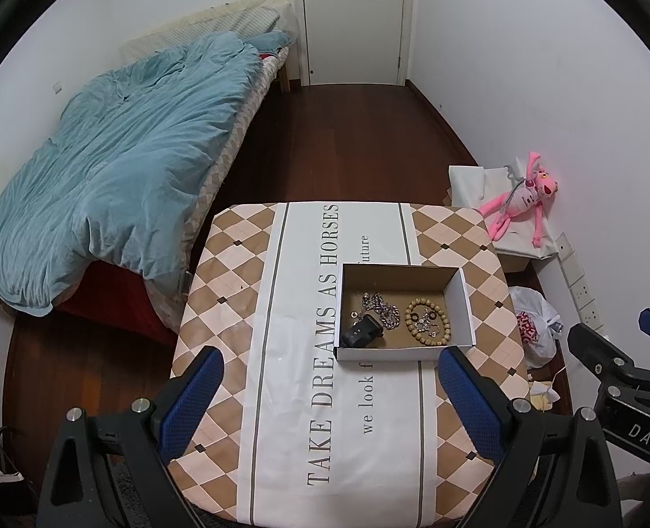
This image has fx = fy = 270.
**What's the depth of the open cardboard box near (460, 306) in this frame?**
35.0 centimeters

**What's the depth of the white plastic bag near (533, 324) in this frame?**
61.5 centimeters

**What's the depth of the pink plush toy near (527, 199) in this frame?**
74.4 centimeters

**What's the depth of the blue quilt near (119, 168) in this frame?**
40.8 centimeters

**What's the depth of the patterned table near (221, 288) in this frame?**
44.1 centimeters

